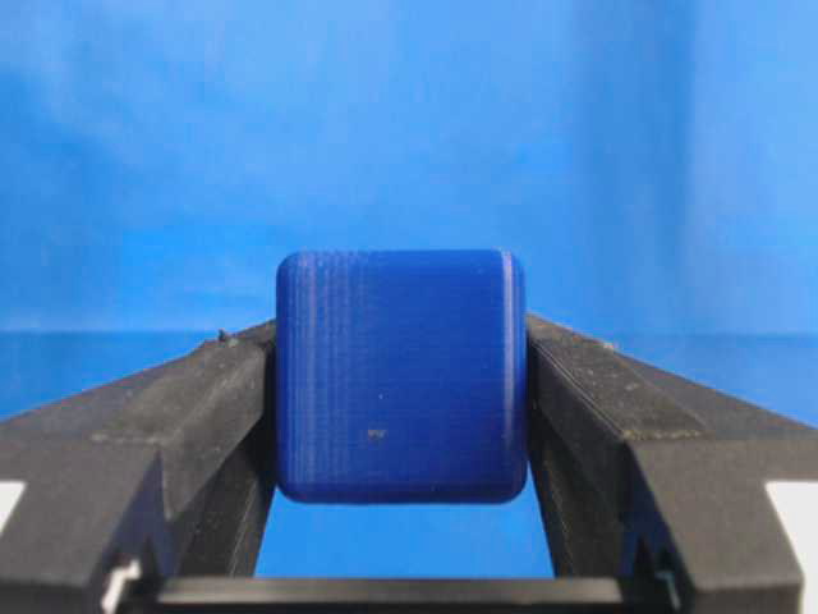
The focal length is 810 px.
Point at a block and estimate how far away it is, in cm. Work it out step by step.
Location: (401, 344)
Edge pixels: (399, 252), (401, 502)
Size in the image = √((401 − 399)² + (502 − 252)²) = 250 px
True size ≈ 4.2 cm
Depth = focal length × true size ÷ size in the image = 810 × 4.2 ÷ 250 = 13.6 cm
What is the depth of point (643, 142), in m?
0.417
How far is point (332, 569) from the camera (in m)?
0.364
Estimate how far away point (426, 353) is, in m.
0.137
